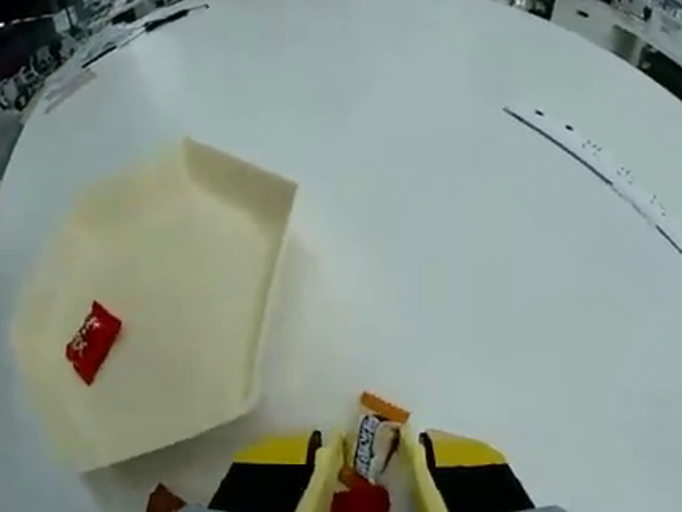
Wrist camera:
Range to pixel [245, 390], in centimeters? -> 14.1 cm
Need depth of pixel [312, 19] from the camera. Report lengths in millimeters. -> 492 mm
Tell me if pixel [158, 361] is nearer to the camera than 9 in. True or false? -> true
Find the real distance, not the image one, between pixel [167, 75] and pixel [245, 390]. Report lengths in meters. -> 0.484 m
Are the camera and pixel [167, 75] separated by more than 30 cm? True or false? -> true
